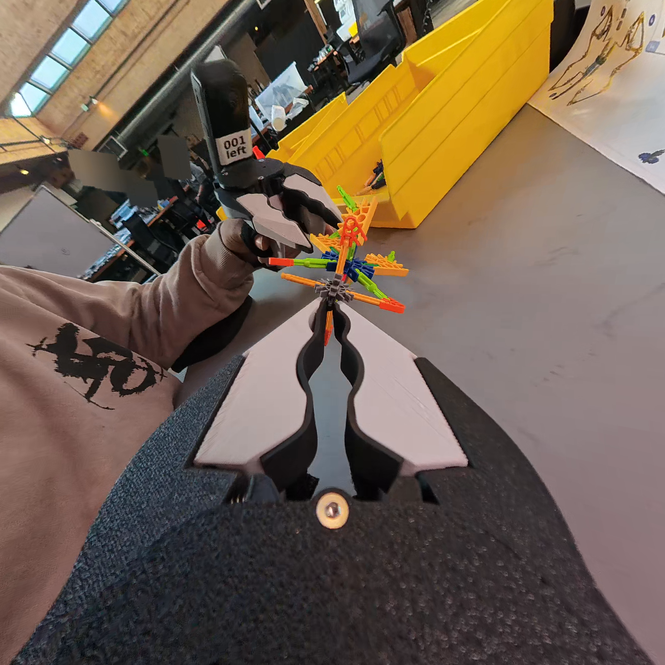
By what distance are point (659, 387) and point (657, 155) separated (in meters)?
0.18

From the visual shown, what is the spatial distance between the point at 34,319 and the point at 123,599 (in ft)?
1.38

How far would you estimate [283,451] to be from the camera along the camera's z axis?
67 millimetres

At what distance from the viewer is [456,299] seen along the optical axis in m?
0.22

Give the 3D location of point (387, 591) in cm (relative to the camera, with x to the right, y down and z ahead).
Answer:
(0.8, 3.9, 4.2)

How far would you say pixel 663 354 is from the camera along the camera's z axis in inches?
5.11

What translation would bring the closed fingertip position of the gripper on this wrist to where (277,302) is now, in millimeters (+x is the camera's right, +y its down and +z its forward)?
(-79, -29, 246)

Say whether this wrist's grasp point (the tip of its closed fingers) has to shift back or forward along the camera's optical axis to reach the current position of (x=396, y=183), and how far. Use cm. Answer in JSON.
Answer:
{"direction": "forward", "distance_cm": 11.2}

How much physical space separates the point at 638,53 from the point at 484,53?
12.5 centimetres

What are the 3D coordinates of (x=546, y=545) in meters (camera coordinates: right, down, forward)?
(0.039, 0.039, 0.051)

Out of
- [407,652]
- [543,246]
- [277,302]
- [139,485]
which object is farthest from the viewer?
[277,302]

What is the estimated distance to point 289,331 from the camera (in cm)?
10.9

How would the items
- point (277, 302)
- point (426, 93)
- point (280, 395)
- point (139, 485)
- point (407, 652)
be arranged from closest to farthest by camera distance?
point (407, 652) → point (139, 485) → point (280, 395) → point (426, 93) → point (277, 302)

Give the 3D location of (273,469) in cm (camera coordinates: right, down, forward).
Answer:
(-1.4, 3.3, 6.6)

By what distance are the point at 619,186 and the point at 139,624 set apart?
312mm

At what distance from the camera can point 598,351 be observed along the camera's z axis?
145 mm

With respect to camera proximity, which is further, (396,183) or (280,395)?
(396,183)

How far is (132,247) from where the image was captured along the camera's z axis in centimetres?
317.2

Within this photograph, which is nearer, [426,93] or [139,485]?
[139,485]

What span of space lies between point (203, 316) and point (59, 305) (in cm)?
17.5

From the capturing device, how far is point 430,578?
0.04 meters

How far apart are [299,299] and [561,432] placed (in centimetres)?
29.2

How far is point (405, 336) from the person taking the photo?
0.23 meters

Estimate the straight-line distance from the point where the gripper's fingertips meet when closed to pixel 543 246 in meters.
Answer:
0.17

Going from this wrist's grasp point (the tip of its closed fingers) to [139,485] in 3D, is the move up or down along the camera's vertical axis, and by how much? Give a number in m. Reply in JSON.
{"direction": "down", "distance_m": 0.047}

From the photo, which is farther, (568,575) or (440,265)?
(440,265)

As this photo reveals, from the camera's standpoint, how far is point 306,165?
41.1 centimetres
